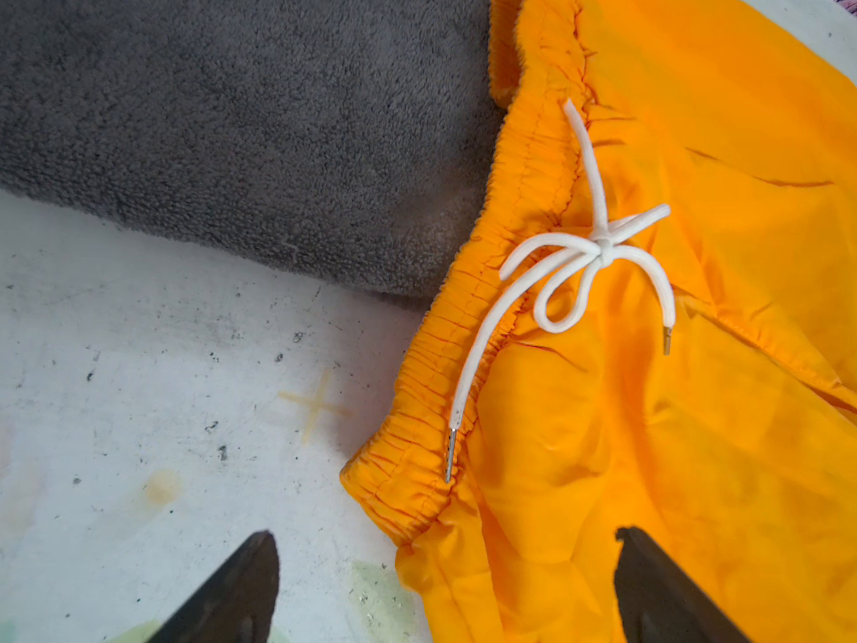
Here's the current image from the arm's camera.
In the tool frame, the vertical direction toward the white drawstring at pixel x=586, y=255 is up.
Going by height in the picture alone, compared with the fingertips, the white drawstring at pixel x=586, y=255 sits higher.
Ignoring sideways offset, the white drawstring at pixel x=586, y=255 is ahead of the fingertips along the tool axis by 109 millimeters.
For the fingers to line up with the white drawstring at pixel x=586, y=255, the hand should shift 57 millimeters right.
